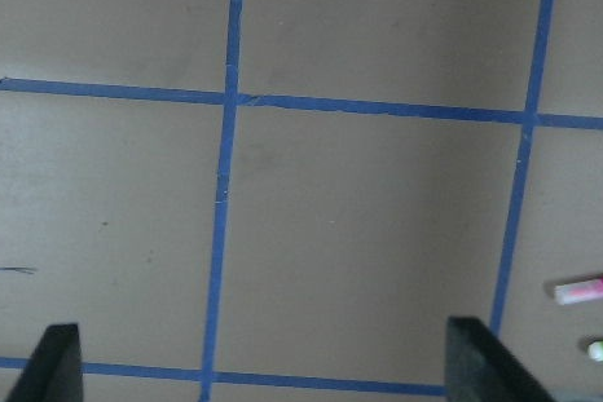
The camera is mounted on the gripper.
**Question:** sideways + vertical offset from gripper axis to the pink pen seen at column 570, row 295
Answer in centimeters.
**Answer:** right: 28.0 centimeters / down: 12.5 centimeters

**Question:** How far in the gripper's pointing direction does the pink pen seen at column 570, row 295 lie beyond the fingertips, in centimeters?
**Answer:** 32.3 centimeters

